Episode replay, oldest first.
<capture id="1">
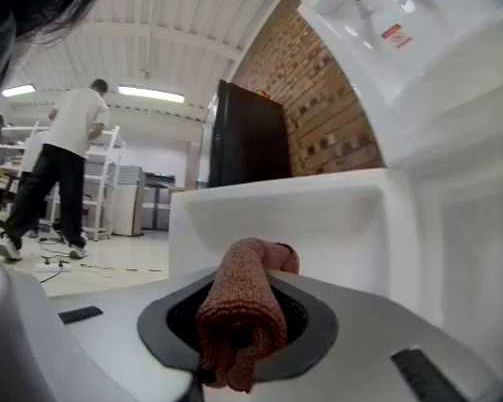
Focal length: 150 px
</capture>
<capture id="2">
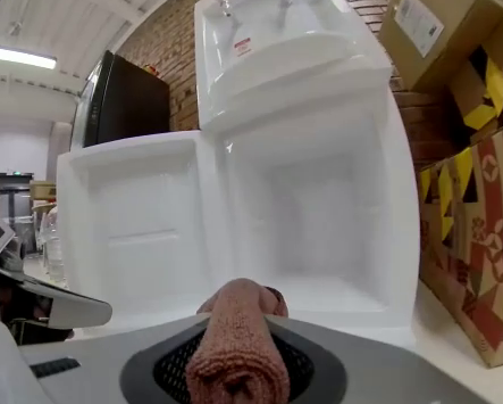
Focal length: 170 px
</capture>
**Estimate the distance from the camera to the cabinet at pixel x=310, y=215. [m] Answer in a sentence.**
From where the picture was taken, the cabinet at pixel x=310, y=215 is about 0.39 m away.

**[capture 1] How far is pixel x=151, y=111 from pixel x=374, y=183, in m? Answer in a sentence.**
Between pixel x=151, y=111 and pixel x=374, y=183, the distance is 4.50 m.

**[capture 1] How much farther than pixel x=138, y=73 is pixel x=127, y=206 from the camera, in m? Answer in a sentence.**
The depth of pixel x=127, y=206 exceeds that of pixel x=138, y=73 by 1.00 m.

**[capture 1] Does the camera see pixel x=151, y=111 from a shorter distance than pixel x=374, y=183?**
Nope

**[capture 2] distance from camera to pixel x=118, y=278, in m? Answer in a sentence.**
In camera coordinates, pixel x=118, y=278 has a depth of 0.25 m.

